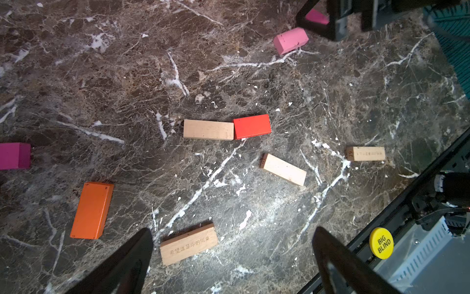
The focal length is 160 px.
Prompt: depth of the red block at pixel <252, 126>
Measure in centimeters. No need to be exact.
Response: 26 cm

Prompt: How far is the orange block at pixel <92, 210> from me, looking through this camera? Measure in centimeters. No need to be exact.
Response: 20 cm

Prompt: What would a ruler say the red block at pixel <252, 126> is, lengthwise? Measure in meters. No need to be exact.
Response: 0.06 m

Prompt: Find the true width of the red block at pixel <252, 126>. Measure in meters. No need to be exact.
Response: 0.03 m

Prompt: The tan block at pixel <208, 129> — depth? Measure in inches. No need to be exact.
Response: 10 in

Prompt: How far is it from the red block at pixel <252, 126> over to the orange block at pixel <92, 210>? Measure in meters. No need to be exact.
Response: 0.24 m

